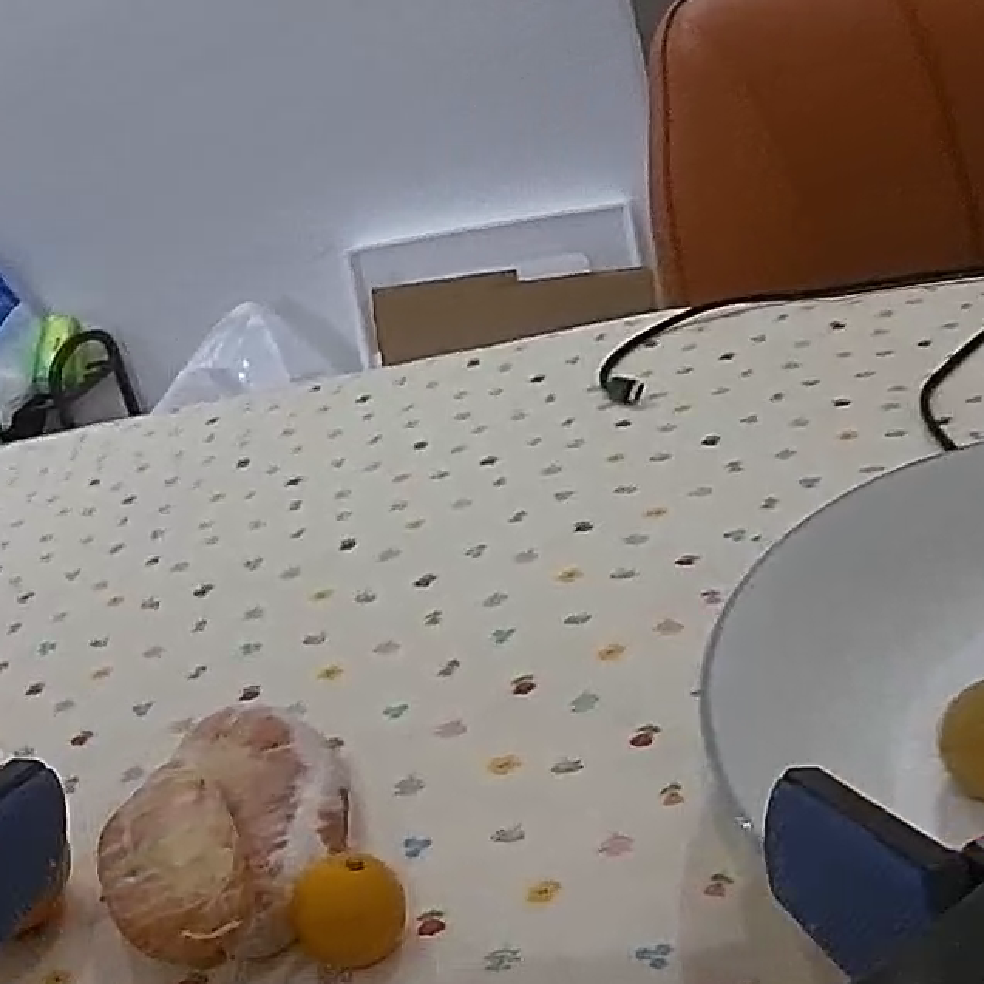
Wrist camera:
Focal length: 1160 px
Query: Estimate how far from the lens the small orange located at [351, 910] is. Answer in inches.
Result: 9.2 in
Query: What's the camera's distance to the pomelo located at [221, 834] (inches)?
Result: 9.9 in
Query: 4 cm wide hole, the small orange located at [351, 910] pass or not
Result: yep
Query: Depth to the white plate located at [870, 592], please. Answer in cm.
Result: 27.3 cm
